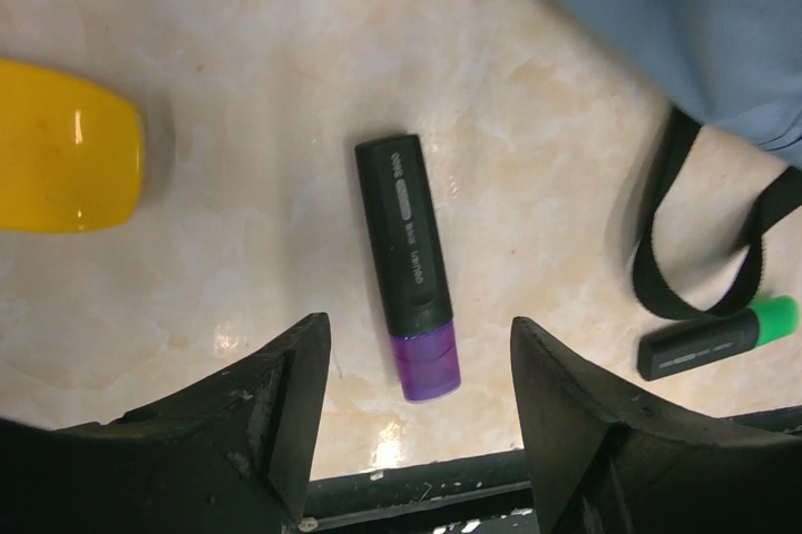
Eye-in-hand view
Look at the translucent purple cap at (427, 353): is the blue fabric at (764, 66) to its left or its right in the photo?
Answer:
right
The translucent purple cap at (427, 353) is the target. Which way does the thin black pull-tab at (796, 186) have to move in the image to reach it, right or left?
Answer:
left
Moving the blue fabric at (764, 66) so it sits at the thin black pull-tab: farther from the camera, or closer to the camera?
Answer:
farther
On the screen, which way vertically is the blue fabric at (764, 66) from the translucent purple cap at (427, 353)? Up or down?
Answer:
up
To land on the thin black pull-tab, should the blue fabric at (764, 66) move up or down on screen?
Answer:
down
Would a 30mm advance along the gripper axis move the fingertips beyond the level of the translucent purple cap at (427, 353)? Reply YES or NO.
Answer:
YES
